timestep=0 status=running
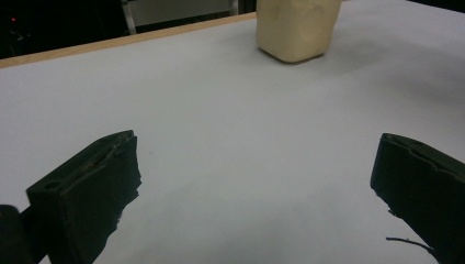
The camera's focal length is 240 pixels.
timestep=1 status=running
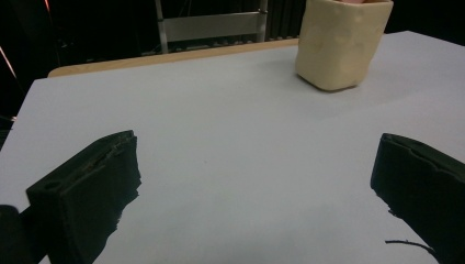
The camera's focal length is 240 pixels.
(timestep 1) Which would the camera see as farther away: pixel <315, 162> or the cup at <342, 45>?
The cup at <342, 45>.

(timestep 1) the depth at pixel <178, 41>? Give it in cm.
Roughly 168.7 centimeters.

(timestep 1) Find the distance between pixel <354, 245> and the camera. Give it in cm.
Roughly 16.2 centimeters.

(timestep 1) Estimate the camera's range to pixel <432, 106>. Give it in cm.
Roughly 31.1 centimeters.

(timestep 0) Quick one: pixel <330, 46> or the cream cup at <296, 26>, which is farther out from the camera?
Pixel <330, 46>.

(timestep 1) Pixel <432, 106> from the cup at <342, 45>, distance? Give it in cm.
Roughly 15.0 centimeters.

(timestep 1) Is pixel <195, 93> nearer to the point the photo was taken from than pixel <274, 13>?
Yes.

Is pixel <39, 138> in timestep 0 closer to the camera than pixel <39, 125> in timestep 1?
Yes.

